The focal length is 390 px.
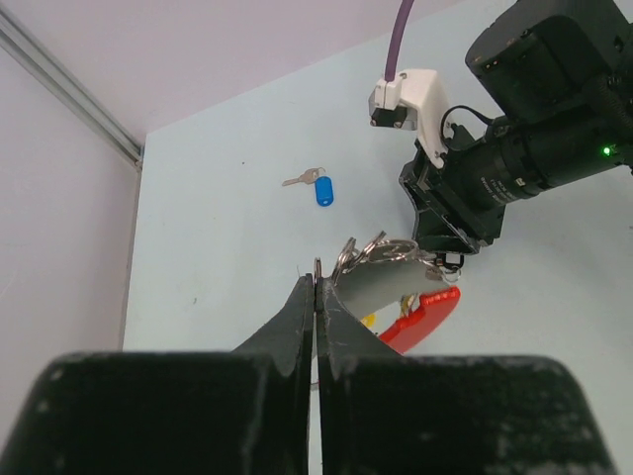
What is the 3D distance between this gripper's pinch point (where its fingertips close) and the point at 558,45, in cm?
18.3

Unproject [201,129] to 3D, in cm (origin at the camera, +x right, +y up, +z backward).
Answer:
(-20.1, 18.8, -65.2)

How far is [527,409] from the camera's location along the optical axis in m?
0.032

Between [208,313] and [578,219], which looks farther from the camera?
[208,313]

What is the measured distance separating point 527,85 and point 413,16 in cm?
46.7

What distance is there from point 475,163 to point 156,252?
0.437 meters

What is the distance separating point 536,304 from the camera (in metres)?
0.355

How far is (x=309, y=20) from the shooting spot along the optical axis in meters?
0.585

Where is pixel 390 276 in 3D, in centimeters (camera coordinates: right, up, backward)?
(2.9, -1.5, -16.1)

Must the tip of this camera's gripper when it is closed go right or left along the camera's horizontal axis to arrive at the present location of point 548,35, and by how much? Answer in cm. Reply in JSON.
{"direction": "right", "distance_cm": 12.1}

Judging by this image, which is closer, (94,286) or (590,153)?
(590,153)

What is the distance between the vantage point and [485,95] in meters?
0.496

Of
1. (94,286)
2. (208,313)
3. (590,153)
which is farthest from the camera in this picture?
(94,286)

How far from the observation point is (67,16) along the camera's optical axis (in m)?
0.526

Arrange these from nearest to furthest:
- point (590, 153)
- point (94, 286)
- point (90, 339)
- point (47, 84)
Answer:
1. point (590, 153)
2. point (90, 339)
3. point (94, 286)
4. point (47, 84)

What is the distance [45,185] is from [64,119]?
0.455 feet

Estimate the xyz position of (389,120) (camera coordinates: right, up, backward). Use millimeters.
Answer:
(53, 91, -293)

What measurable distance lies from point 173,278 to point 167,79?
1.099 ft

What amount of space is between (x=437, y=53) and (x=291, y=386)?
0.618m

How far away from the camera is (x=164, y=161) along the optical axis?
641 mm

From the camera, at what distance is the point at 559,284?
0.357 m

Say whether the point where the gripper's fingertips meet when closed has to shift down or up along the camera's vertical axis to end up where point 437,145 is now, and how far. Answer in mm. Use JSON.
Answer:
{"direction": "up", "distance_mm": 91}

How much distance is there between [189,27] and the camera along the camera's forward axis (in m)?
0.564

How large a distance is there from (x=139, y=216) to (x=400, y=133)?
407mm

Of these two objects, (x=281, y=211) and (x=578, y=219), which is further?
(x=281, y=211)

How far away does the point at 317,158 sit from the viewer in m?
0.534

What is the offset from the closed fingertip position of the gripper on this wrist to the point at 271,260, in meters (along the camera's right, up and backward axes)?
(-0.058, -0.007, -0.325)
